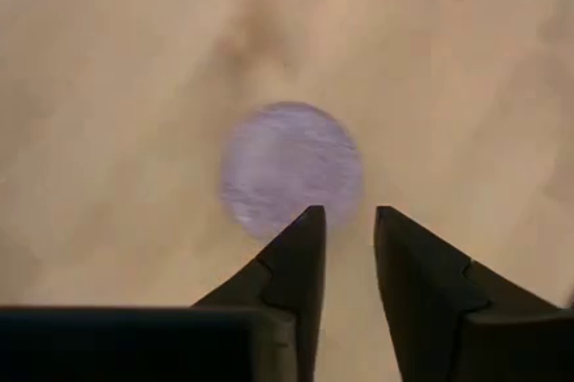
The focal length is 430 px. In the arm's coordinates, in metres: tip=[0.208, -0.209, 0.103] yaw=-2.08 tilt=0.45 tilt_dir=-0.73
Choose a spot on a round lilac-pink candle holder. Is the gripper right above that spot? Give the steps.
Round lilac-pink candle holder: at (288, 167)
Spot straight below the gripper: (306, 206)
Error right in the image ≈ -0.012 m
Error up in the image ≈ 0.019 m
Image right, in the arm's axes = (cos(yaw), sin(yaw)) = (cos(-2.08), sin(-2.08)) = (-0.487, -0.873)
Image up, in the arm's axes = (-sin(yaw), cos(yaw)) = (0.873, -0.487)
Move = error right × image right + error up × image up = -0.012 × (-0.487, -0.873) + 0.019 × (0.873, -0.487) = (0.022, 0.001) m
Goal = tip + move = (0.208, -0.209) + (0.022, 0.001) = (0.230, -0.208) m
Distance to move = √(0.022² + 0.001²) = 0.022 m
Lined up (within 0.02 m)? 0.022 ≥ 0.02, so no
